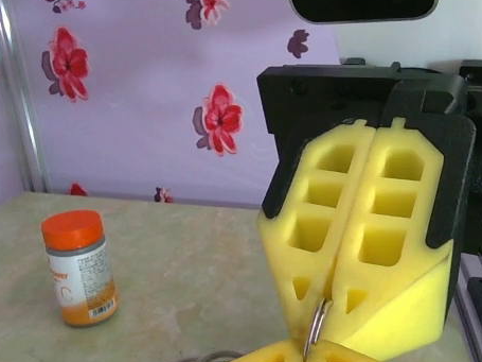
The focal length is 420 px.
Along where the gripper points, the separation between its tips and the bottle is 24.5 centimetres.
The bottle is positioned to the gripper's left.
